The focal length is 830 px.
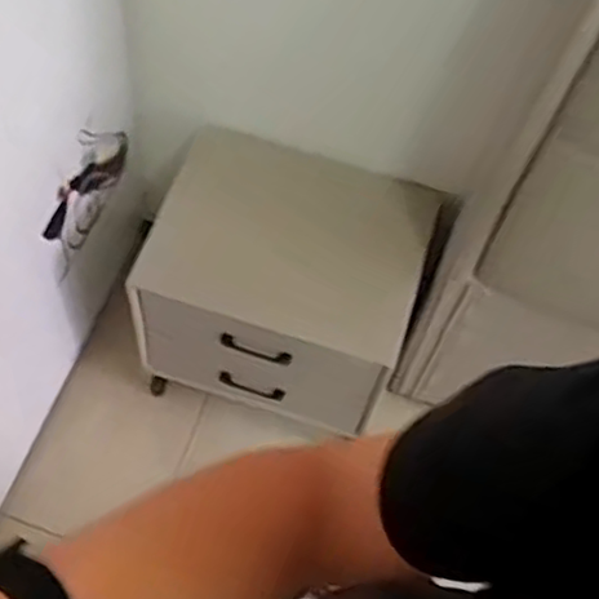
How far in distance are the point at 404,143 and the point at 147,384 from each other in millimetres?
741

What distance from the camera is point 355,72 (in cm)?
161.5

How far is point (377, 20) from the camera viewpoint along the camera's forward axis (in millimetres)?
1462

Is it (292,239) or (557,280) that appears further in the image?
(292,239)

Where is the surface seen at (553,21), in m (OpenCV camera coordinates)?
(0.405, -0.448, 1.415)

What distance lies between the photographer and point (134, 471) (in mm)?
1576

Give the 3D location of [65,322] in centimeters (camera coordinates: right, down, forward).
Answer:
(-40.5, 3.9, 140.1)

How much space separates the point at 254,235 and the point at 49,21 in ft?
1.605

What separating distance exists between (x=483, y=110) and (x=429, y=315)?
49.0 cm

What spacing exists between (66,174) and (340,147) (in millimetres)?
717

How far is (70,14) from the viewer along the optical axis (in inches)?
52.89

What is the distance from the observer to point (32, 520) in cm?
149.2

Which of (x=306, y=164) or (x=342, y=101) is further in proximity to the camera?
(x=342, y=101)

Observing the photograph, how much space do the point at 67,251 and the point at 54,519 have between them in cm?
50.8

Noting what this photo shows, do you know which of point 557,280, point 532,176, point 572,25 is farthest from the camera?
point 572,25

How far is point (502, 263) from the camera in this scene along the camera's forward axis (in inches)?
51.21

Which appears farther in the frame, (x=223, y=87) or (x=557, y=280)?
(x=223, y=87)

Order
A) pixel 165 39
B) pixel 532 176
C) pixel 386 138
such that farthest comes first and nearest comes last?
pixel 386 138
pixel 165 39
pixel 532 176

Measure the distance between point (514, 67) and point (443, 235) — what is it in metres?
0.363

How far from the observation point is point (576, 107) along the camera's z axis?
1.005 metres

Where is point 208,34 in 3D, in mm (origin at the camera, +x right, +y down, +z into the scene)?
(-175, -499, 1585)

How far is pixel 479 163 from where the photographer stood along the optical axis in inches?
73.31

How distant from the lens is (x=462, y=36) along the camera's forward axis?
147.3 centimetres
